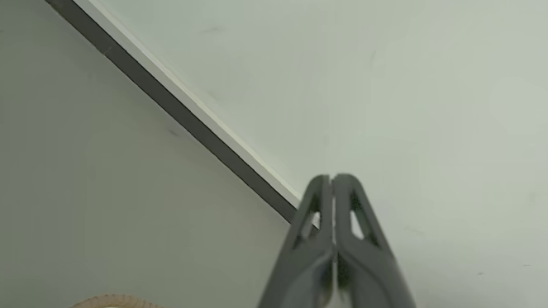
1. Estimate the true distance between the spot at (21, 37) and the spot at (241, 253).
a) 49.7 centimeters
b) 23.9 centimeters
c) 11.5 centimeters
a) 49.7 centimeters
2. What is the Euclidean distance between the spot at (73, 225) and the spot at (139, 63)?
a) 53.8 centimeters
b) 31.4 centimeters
b) 31.4 centimeters
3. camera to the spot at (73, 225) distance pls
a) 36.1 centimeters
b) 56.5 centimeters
b) 56.5 centimeters
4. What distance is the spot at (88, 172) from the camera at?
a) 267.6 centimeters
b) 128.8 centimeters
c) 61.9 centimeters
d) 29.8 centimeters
c) 61.9 centimeters
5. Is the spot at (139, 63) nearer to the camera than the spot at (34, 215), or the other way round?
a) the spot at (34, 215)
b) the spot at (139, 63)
a) the spot at (34, 215)
